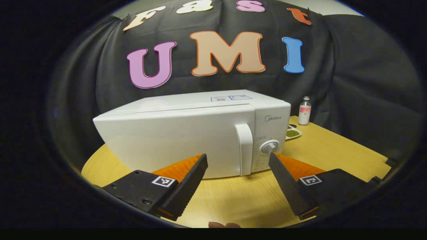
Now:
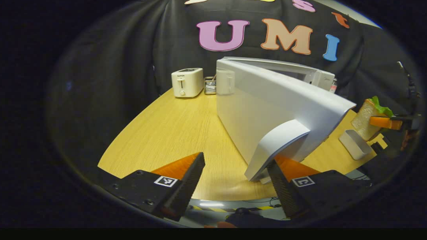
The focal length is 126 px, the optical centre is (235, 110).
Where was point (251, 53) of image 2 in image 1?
[185, 85]
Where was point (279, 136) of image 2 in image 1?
moved
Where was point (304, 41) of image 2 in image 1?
[253, 53]
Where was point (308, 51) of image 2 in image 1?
[261, 67]
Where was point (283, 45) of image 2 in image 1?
[222, 66]
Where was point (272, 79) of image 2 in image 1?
moved
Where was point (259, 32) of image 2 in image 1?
[189, 54]
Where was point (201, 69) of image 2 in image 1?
hidden
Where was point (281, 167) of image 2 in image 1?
on the gripper
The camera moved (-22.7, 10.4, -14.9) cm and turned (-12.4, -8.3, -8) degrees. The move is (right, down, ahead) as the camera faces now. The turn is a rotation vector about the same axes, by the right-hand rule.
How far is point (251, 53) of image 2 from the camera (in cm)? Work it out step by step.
Match in image 1: (185, 85)
Lens distortion: too large to triangulate
Depth by eye ≈ 66.7 cm
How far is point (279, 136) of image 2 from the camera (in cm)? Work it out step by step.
Match in image 1: it moved, so can't triangulate
Depth by eye ≈ 10.8 cm
